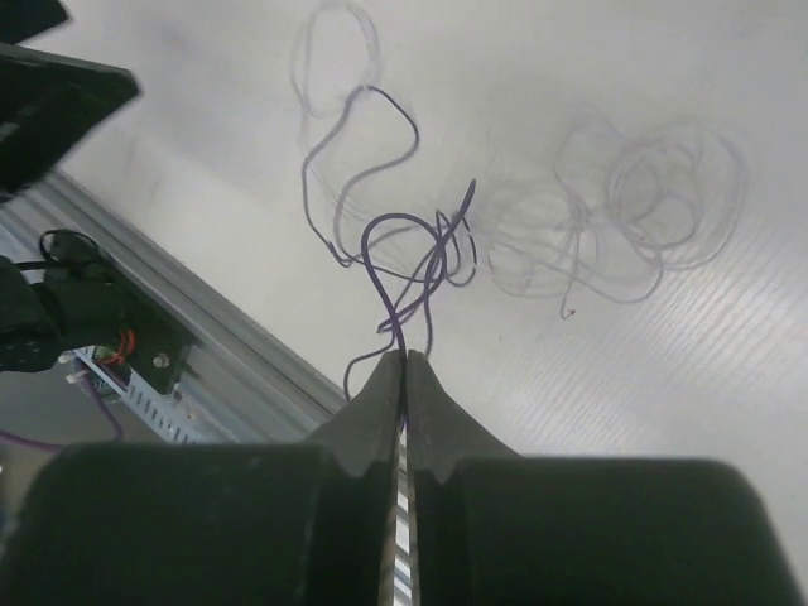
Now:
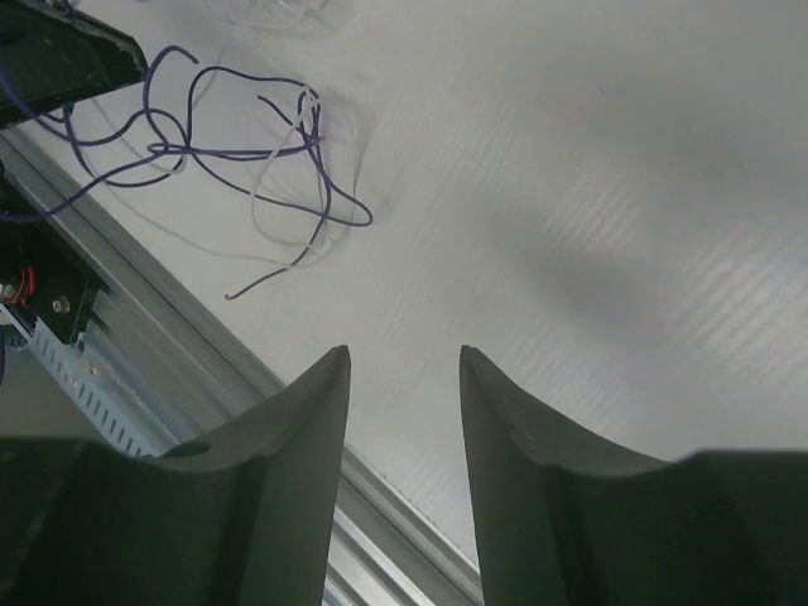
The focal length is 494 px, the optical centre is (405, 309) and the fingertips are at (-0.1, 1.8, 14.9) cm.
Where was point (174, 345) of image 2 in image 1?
[267, 387]
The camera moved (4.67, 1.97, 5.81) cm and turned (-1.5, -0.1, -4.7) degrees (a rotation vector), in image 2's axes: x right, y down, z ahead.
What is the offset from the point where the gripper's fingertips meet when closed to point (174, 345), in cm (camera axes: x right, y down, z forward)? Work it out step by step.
Match in image 1: (267, 387)
Lens distortion: small
Corrected for the turn = (267, 387) rotated by (1.5, 0.1, 4.7) degrees = (263, 362)
Parallax in x = 263 - 174 = 89 px
Pixels from centre = 263 - 405 = -142 px
Depth = (focal length * move right - pixels from centre * move ahead) / parallax = (494 * 4.67 - (-142) * 5.81) / 89 = (2306.98 - (-825.02)) / 89 = 3132 / 89 = 35.2 cm
Right of the camera = (x - centre x) * depth / focal length = (174 - 405) * 35.2 / 494 = -16.5 cm
Down from the camera = (y - centre y) * depth / focal length = (345 - 309) * 35.2 / 494 = 2.6 cm
From the fingertips = (right, down, depth) - fingertips = (-16.5, 2.6, 35.2) - (-0.1, 1.8, 14.9) = (-16.4, 0.8, 20.3) cm
Would the fingertips close on that exact spot? no
